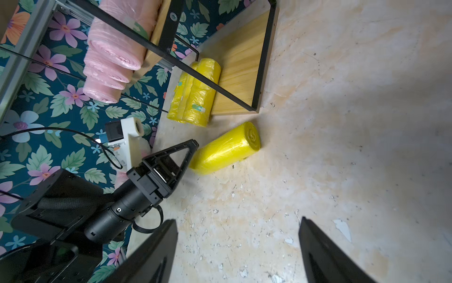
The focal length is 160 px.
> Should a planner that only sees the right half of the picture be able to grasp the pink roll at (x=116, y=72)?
No.
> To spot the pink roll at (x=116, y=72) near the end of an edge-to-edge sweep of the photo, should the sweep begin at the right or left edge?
Right.
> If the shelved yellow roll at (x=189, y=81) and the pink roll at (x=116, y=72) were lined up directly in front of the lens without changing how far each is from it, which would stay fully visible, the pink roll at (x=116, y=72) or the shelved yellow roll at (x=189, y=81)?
The pink roll.
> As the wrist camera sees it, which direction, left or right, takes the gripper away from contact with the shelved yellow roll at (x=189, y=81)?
Right.
